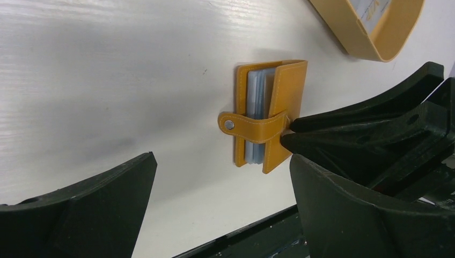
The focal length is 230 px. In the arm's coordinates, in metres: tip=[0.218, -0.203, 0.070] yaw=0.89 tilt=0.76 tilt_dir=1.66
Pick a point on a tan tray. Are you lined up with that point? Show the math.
Tan tray: at (386, 45)
Going straight down, the gripper lands at: (183, 127)
Error right in the image ≈ 0.267 m
Error up in the image ≈ 0.060 m
Image right, in the arm's axes = (cos(yaw), sin(yaw)) = (cos(0.89), sin(0.89)) = (0.629, 0.777)
Image up, in the arm's axes = (-sin(yaw), cos(yaw)) = (-0.777, 0.629)
Move = error right * image right + error up * image up = 0.267 * (0.629, 0.777) + 0.060 * (-0.777, 0.629) = (0.121, 0.245) m
Goal = tip + move = (0.218, -0.203) + (0.121, 0.245) = (0.339, 0.042) m
Length of the move = sqrt(0.121^2 + 0.245^2) = 0.273 m
Lined up (within 0.02 m)? 0.273 >= 0.02, so no
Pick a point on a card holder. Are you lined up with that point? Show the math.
Card holder: at (263, 131)
Going straight down, the gripper lands at: (183, 127)
Error right in the image ≈ 0.055 m
Error up in the image ≈ -0.003 m
Image right, in the arm's axes = (cos(yaw), sin(yaw)) = (cos(0.89), sin(0.89)) = (0.629, 0.777)
Image up, in the arm's axes = (-sin(yaw), cos(yaw)) = (-0.777, 0.629)
Move = error right * image right + error up * image up = 0.055 * (0.629, 0.777) + (-0.003) * (-0.777, 0.629) = (0.037, 0.041) m
Goal = tip + move = (0.218, -0.203) + (0.037, 0.041) = (0.255, -0.162) m
Length of the move = sqrt(0.037^2 + 0.041^2) = 0.055 m
Lined up (within 0.02 m)? 0.055 >= 0.02, so no
